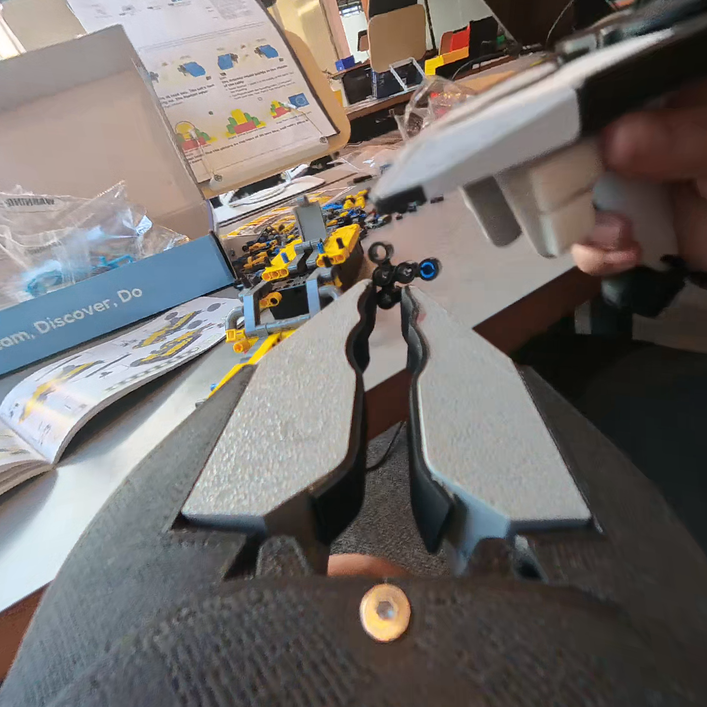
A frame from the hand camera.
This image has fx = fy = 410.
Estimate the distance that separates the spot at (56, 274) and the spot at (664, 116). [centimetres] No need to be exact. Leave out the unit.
45

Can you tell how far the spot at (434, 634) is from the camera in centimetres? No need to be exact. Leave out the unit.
5

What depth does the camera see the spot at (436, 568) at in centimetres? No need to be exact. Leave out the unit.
82

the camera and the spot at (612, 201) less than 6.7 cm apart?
no

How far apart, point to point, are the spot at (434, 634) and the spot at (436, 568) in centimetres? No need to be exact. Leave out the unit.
87

